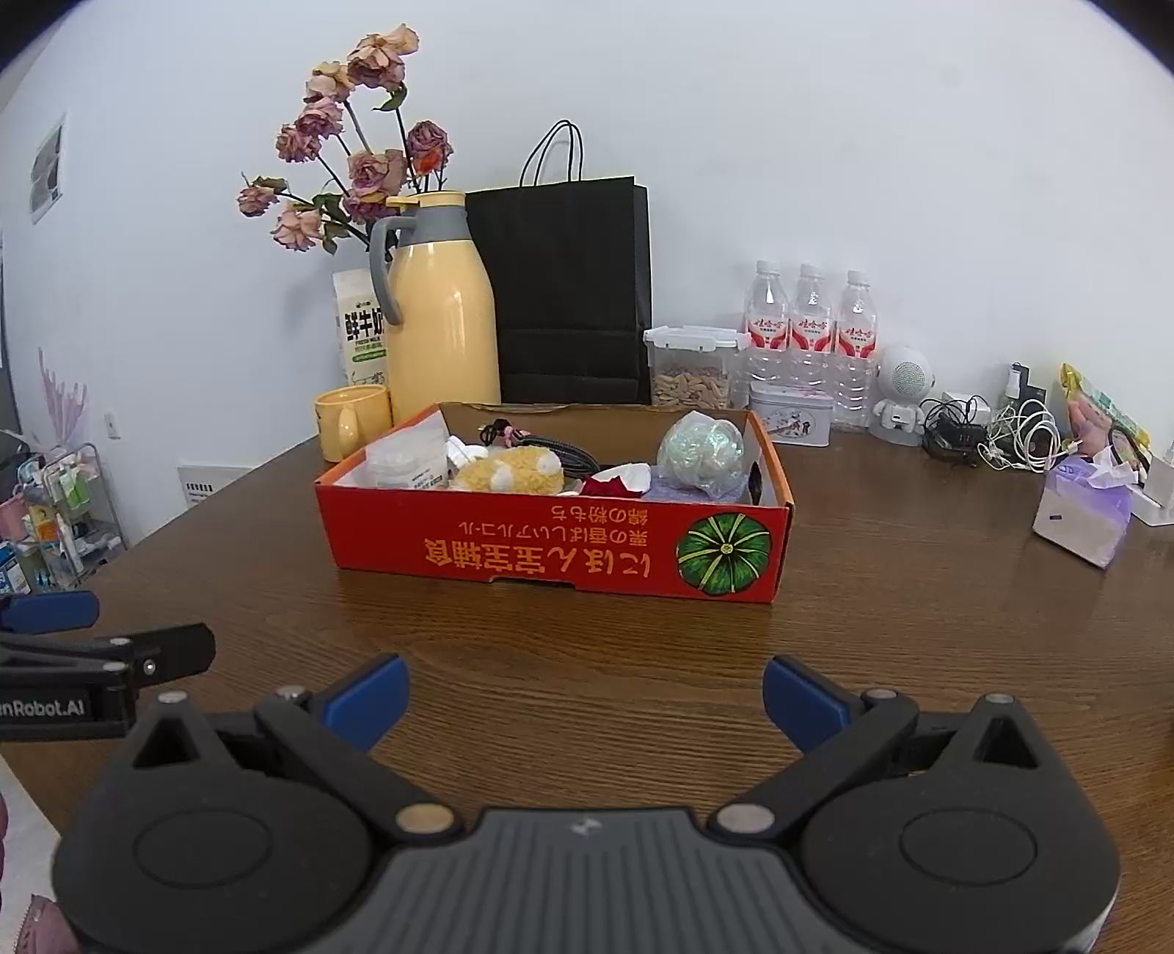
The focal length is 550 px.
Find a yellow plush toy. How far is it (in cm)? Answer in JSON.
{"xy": [509, 469], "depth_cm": 40.9}
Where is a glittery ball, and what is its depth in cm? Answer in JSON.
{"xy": [701, 448], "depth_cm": 38.1}
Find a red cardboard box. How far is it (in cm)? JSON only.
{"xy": [542, 547], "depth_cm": 34.8}
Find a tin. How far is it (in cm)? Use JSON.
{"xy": [791, 415], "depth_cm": 62.2}
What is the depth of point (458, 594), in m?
0.361
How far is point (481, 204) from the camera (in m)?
0.634
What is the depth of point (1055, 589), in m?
0.330
